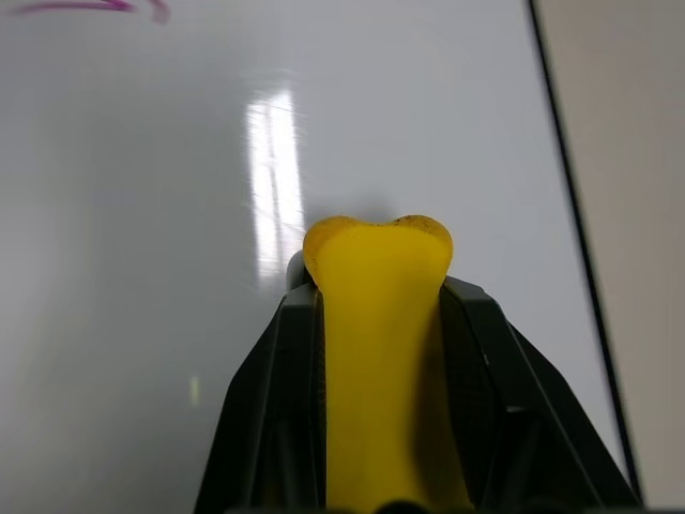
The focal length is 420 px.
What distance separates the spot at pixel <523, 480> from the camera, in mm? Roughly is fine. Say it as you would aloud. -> sixty-four millimetres
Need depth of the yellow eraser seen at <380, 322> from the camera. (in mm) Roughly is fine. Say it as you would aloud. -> eighty-eight millimetres
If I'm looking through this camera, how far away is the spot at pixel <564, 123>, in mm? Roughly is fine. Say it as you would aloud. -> one hundred thirty-two millimetres
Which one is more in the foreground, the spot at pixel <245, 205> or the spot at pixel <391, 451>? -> the spot at pixel <391, 451>
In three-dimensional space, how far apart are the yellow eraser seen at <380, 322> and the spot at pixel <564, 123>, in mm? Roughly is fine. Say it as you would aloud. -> ninety-four millimetres
